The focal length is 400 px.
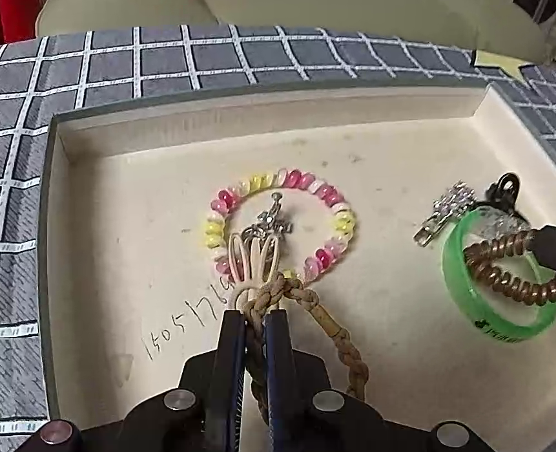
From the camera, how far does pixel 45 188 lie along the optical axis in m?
0.14

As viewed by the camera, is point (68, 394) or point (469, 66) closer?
point (68, 394)

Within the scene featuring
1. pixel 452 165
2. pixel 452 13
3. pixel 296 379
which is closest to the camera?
pixel 296 379

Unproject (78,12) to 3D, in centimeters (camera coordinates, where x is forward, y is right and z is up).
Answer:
(41.7, -25.6, 27.8)

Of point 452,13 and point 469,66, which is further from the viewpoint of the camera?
point 452,13

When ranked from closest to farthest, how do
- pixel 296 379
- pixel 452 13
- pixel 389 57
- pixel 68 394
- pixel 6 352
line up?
pixel 296 379
pixel 68 394
pixel 6 352
pixel 389 57
pixel 452 13

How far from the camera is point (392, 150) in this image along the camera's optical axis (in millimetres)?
233

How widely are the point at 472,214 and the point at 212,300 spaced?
138 millimetres

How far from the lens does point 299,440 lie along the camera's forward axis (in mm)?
73

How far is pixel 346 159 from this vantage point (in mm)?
221

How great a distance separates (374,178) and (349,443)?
16.8cm

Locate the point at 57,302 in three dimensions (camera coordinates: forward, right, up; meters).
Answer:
(0.128, -0.081, -0.029)

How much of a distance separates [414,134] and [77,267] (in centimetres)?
21.5

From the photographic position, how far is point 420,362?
157 millimetres

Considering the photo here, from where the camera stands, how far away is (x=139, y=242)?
0.17 m

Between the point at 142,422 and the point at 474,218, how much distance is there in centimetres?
18.3

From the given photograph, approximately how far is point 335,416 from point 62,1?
0.59 metres

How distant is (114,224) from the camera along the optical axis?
0.17 meters

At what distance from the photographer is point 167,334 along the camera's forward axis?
14.9cm

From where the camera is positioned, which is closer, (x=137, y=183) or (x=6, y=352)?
(x=6, y=352)

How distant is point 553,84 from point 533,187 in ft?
0.81

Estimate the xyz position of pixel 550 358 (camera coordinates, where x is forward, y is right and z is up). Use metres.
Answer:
(0.167, 0.145, -0.070)

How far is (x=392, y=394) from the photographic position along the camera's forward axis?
0.486 ft
